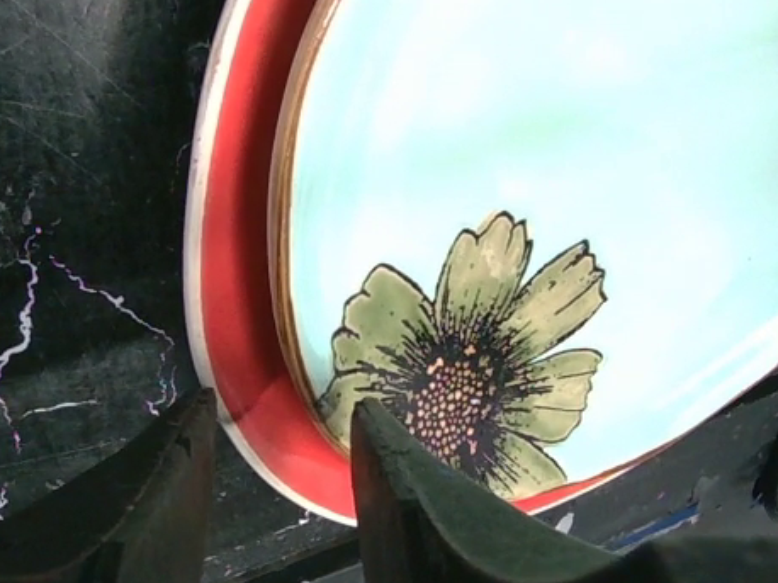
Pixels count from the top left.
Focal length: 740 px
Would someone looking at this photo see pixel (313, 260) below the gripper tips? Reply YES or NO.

NO.

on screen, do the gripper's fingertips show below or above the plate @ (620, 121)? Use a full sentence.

In the picture, the gripper's fingertips are below the plate @ (620, 121).

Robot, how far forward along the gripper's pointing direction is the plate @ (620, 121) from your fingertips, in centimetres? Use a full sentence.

The forward distance from the fingertips along the tool axis to the plate @ (620, 121) is 5.7 cm.

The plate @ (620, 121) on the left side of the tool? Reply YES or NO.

NO

